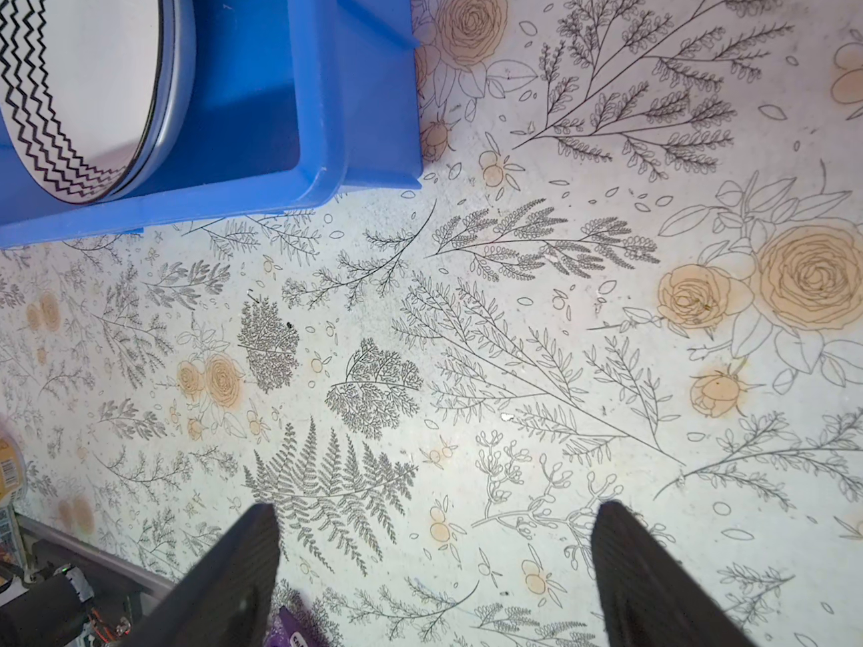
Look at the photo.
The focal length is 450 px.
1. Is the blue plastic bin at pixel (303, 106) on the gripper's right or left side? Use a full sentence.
The side of the gripper that the blue plastic bin is on is the left.
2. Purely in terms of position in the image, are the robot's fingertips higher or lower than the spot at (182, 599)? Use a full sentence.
In the image, the robot's fingertips appear higher than the spot at (182, 599).
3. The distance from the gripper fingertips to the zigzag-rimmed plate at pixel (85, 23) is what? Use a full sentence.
From the end effector fingertips to the zigzag-rimmed plate it is 425mm.
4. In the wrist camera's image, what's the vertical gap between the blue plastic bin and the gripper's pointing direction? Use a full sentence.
The end-effector-frame vertical offset from the gripper line to the blue plastic bin comes out to 67mm up.
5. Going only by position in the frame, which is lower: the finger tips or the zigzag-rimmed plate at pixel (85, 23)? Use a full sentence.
In the frame, the finger tips appear lower than the zigzag-rimmed plate at pixel (85, 23).
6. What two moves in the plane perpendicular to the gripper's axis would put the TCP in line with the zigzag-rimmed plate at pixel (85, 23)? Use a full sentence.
The in-plane displacement from the gripper axis to the zigzag-rimmed plate at pixel (85, 23) amounts to 259mm left and 94mm up.
